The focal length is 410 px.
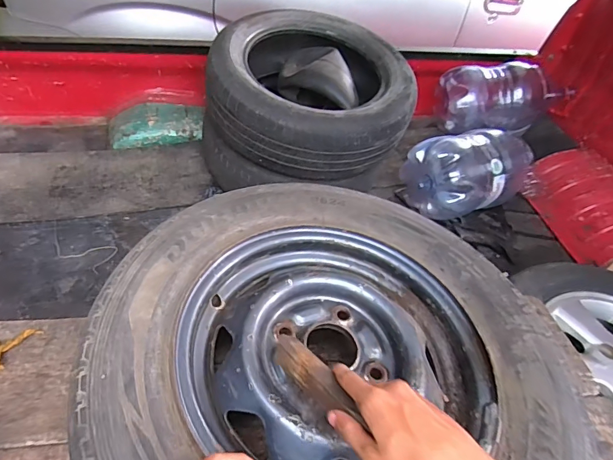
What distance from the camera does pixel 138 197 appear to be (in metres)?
1.167

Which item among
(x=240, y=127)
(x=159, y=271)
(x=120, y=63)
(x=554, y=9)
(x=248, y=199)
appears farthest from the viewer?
(x=554, y=9)

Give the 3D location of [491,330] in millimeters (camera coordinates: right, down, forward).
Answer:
(217, 119, 519)

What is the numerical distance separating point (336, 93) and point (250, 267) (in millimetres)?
697

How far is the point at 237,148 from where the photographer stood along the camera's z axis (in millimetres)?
1050

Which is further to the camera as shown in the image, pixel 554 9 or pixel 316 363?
pixel 554 9

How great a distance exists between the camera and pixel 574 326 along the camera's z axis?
0.937m

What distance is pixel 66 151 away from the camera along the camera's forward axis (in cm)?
122.4

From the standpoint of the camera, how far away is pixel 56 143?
123.4 cm

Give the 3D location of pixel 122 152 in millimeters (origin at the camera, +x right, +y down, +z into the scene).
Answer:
(-593, -250, 1256)

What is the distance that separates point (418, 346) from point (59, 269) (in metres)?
0.904

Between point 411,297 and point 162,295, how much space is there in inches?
12.91

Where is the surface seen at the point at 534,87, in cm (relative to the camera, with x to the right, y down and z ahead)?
(76.6, -48.4, 145.9)

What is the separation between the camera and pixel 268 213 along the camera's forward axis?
23.13 inches

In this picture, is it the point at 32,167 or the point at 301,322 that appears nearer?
the point at 301,322

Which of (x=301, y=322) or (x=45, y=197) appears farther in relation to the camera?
(x=45, y=197)

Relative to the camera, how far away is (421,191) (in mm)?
1235

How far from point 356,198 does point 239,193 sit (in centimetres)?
17.9

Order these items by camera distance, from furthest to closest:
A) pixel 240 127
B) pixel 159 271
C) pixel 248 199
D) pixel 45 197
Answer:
pixel 45 197 > pixel 240 127 > pixel 248 199 > pixel 159 271

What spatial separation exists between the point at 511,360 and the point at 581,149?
4.208 ft

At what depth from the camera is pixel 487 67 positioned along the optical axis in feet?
4.672

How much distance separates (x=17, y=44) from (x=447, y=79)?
1.413 meters

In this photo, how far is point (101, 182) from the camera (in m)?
1.176
